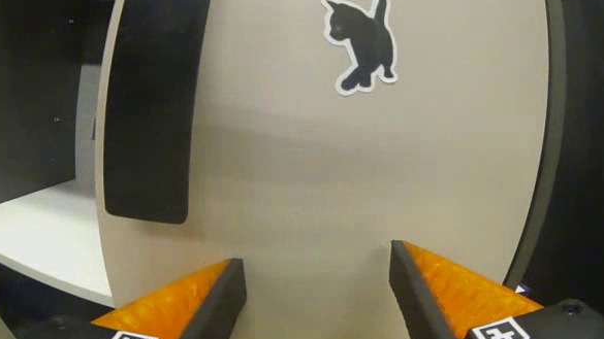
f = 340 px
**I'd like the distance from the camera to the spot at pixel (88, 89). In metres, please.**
0.467

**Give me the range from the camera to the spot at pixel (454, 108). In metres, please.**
0.149

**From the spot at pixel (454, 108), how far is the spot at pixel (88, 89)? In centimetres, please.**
55.9

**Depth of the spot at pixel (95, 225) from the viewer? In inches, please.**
12.8

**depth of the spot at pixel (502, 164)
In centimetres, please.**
16.1

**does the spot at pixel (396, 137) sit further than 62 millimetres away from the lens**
Yes.

